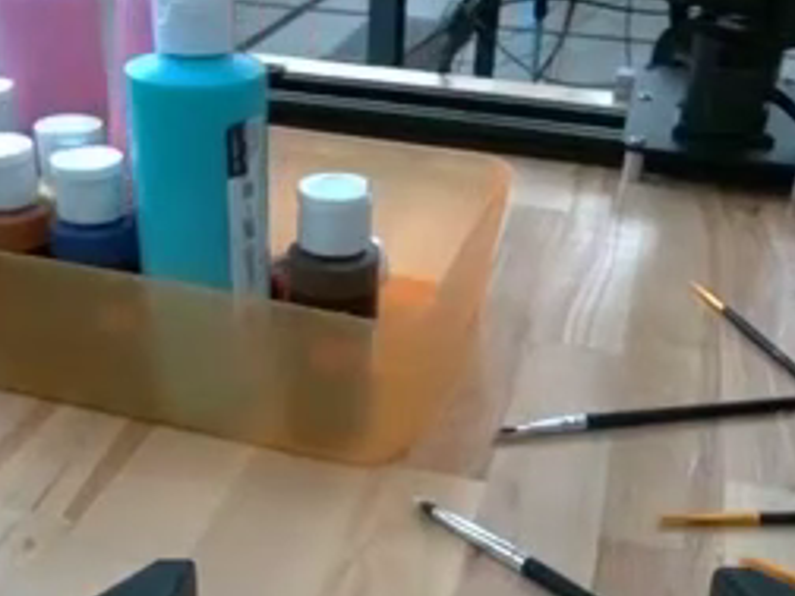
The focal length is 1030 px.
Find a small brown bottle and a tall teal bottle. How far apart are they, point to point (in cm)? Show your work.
Small brown bottle: pixel (4, 219), depth ~ 38.7 cm
Tall teal bottle: pixel (194, 83), depth ~ 33.6 cm
Offset across the image ~ 8.7 cm
Depth offset = 38.7 - 33.6 = 5.1 cm
Straight-line distance = sqrt(offset across the image**2 + depth offset**2) = sqrt(8.7**2 + 5.1**2) = 10.1 cm
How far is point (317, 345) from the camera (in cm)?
36.1
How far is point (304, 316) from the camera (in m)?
0.354
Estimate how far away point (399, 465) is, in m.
0.394
